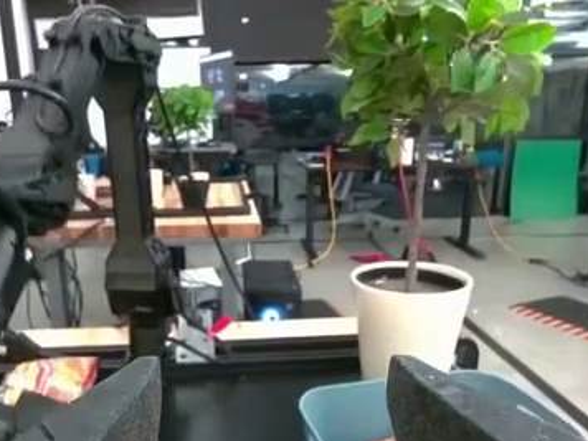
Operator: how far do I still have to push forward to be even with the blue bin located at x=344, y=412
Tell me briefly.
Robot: Approx. 13.1 in.
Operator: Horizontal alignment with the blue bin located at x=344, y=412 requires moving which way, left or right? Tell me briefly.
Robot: Right, judging by the image.
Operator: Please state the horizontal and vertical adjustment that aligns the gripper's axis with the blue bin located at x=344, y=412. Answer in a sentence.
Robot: It's 3.5 in right and 8.7 in down in the gripper's frame.
